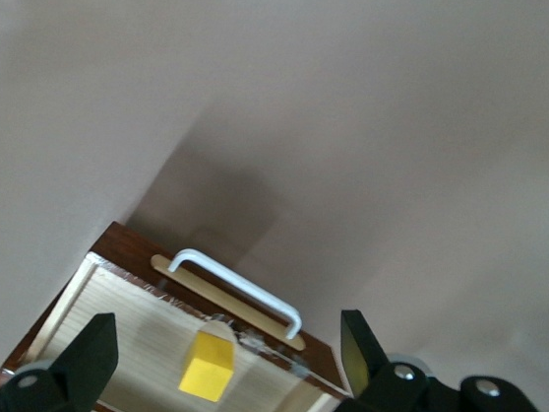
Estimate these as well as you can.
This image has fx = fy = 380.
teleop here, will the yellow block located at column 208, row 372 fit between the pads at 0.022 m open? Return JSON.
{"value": false}
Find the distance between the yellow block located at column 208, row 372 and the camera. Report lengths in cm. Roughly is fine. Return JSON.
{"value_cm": 43}
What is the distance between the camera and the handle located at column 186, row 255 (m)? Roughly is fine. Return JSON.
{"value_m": 0.41}
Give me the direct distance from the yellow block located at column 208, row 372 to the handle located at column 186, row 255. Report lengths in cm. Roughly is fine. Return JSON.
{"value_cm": 14}
